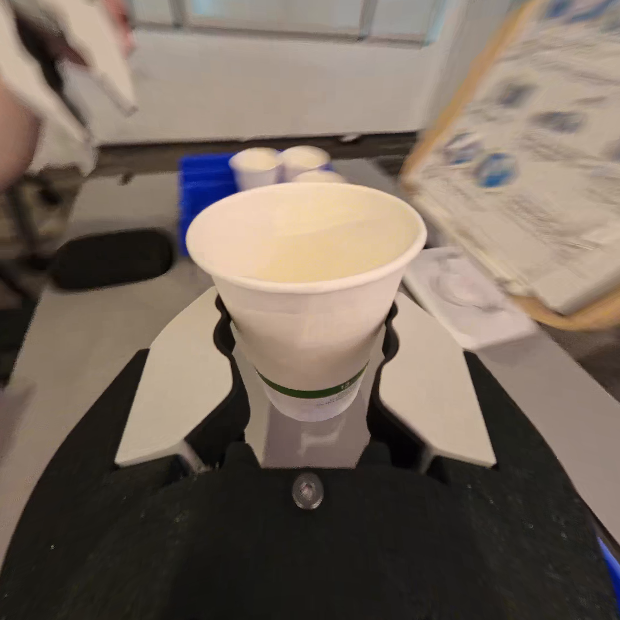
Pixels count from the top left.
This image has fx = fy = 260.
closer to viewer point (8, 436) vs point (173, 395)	point (173, 395)
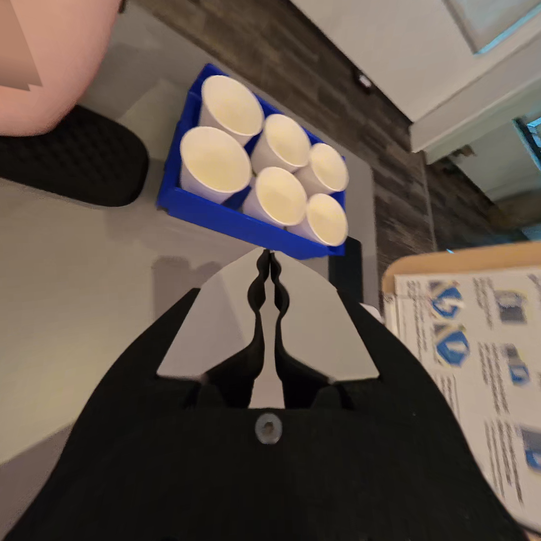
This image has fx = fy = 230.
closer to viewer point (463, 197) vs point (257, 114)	point (257, 114)
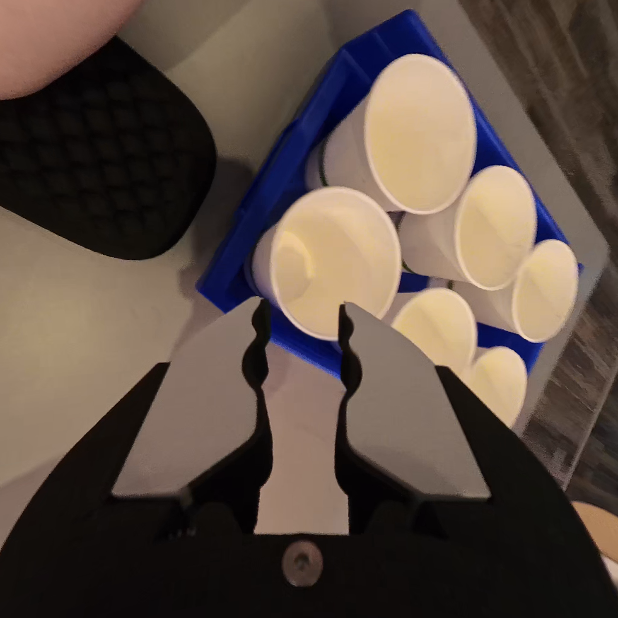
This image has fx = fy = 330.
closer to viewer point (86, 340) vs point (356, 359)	point (356, 359)
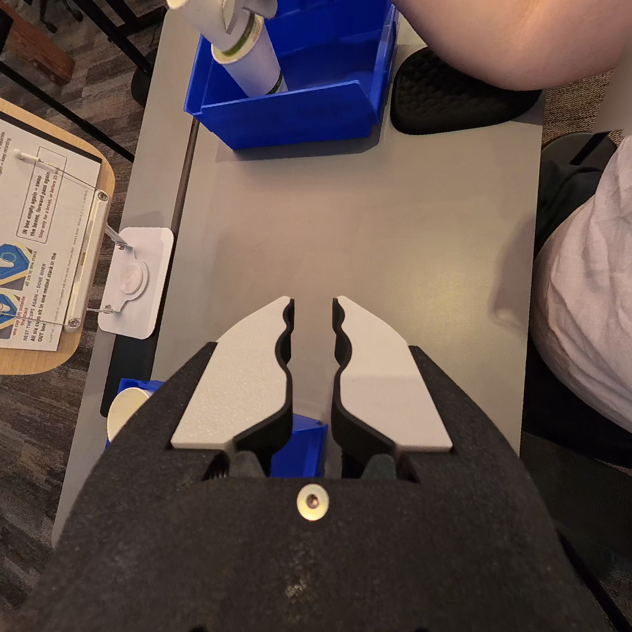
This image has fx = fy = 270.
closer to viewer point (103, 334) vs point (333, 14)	point (333, 14)
